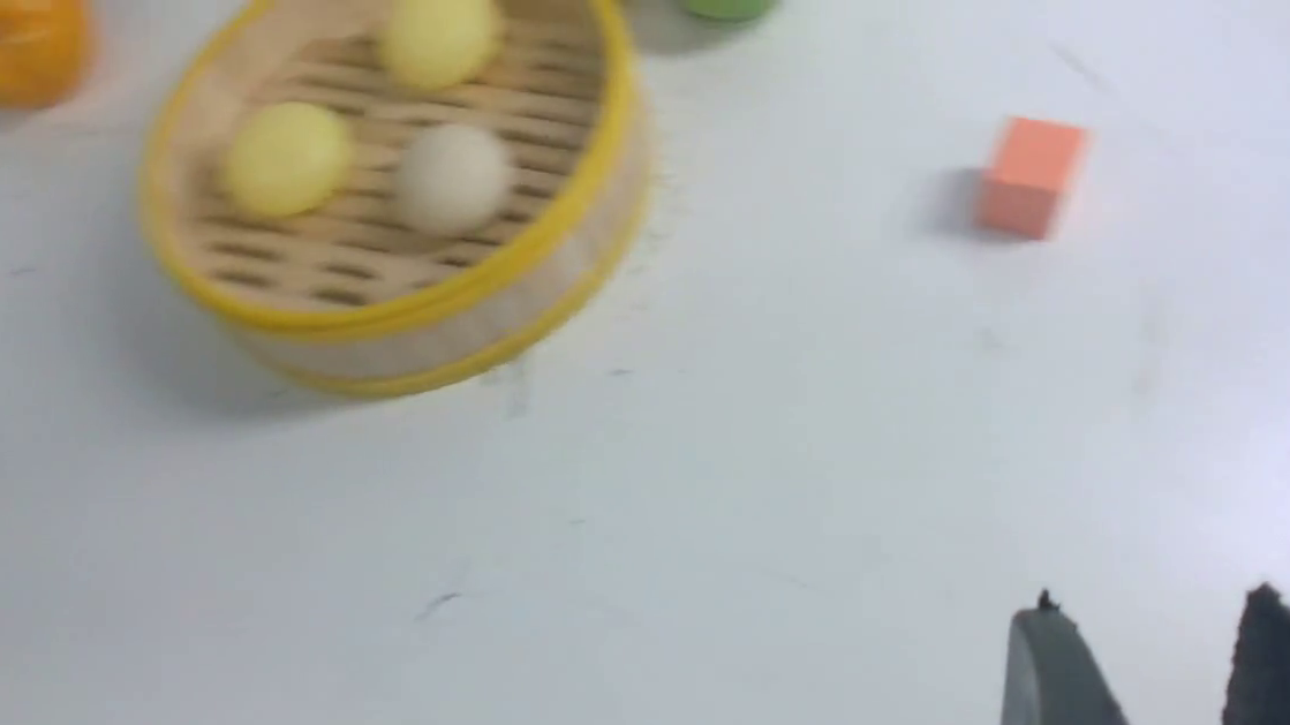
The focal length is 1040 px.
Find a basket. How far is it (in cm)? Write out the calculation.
Pixel: (437, 332)
Edges: (137, 198), (646, 198)
Size in the image = 646 - 137 = 509 px
Physical size: about 22.8 cm
Depth = focal length * physical size / size in the image = 1040 * 22.8 / 509 = 46.6 cm
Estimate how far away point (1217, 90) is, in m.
0.474
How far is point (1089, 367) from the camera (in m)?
0.436
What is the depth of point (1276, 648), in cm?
9.8
